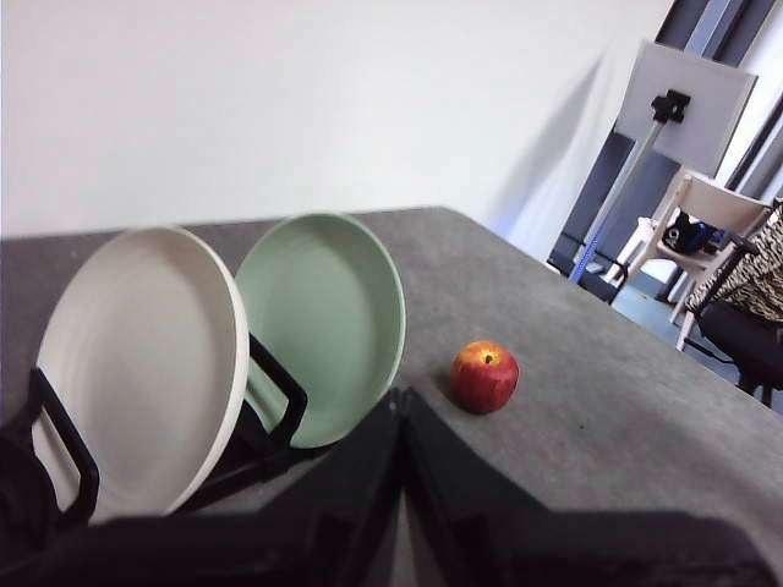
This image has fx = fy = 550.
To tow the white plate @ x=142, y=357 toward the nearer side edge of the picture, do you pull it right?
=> no
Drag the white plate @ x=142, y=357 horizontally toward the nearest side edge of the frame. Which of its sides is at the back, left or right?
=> right
